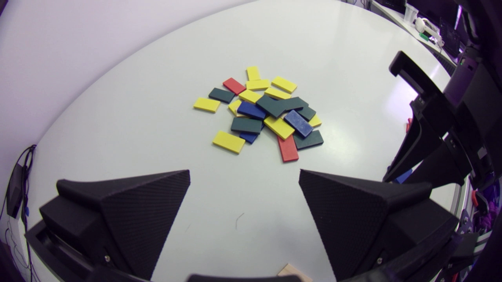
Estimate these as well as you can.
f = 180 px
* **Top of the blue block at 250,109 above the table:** 0.7 inches
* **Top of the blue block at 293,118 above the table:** 0.6 inches
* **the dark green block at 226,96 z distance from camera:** 11.6 inches
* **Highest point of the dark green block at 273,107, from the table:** 0.8 inches
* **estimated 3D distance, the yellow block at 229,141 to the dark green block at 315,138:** 4.7 inches
